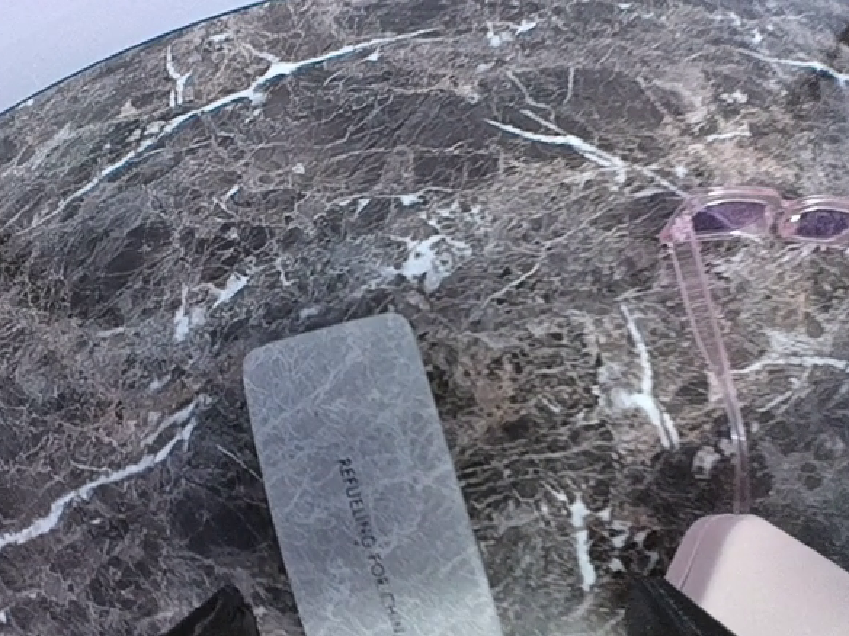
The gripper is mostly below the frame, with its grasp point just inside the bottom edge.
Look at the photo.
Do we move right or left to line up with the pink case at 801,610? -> right
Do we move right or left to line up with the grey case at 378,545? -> left
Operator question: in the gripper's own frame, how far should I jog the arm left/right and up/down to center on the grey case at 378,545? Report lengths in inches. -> left 0.8 inches and down 1.5 inches
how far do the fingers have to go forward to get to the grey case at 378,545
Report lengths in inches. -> ~2.2 inches
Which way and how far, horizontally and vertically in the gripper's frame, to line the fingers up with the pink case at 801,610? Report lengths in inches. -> right 5.3 inches and down 2.1 inches
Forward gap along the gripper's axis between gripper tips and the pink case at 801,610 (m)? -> ~0.019 metres
